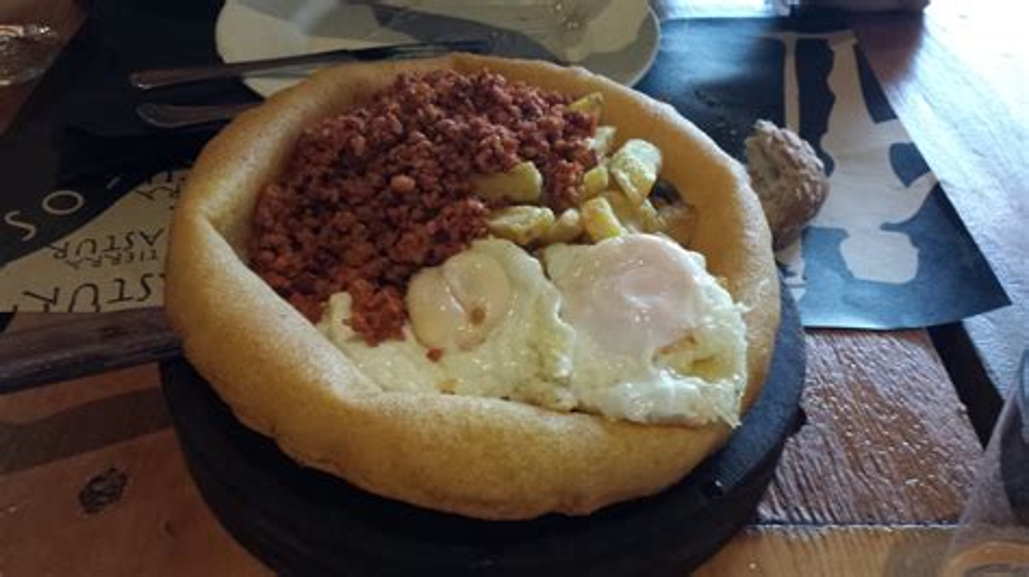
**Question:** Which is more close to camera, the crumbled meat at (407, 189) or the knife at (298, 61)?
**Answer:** the crumbled meat

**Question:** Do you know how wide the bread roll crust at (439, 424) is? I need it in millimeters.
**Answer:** 237 millimetres

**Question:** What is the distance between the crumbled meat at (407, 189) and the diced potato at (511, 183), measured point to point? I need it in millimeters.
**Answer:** 48 millimetres

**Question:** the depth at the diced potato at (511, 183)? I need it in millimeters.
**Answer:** 694 millimetres

